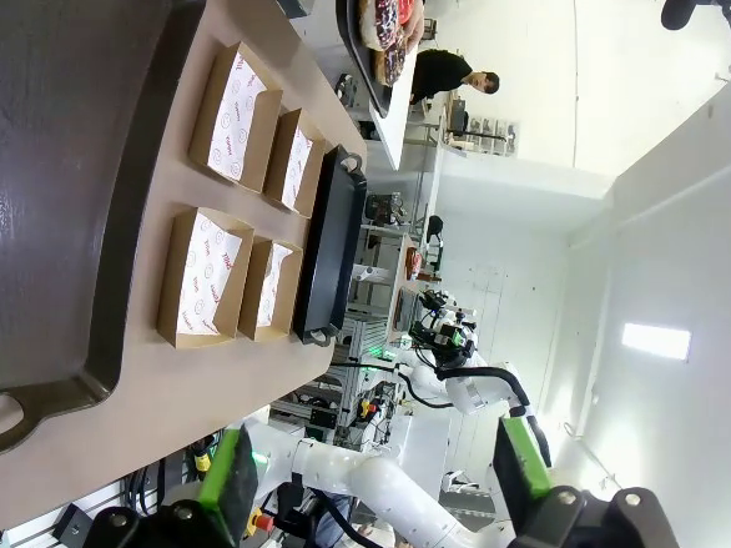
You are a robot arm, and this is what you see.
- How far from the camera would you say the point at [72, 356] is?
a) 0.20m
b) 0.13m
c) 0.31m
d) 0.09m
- c
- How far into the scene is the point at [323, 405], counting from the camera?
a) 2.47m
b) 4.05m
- a
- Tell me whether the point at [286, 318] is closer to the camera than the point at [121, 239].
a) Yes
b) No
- b
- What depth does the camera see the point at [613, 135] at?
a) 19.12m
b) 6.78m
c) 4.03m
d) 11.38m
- c
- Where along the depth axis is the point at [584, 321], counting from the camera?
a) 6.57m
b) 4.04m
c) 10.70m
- b
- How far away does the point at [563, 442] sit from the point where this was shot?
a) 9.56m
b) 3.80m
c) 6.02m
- b
